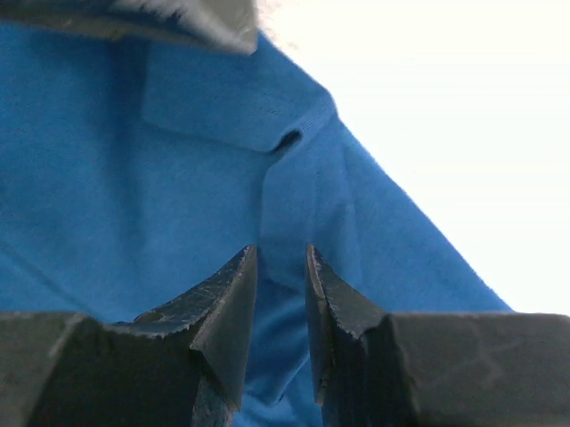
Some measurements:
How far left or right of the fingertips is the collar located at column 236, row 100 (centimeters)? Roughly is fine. 2 cm left
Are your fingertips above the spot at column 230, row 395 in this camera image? yes
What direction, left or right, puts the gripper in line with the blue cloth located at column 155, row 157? left
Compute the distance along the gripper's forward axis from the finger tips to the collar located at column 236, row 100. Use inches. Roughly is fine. 2 in
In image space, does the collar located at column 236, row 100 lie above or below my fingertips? above
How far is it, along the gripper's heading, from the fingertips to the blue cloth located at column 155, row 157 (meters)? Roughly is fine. 0.03 m
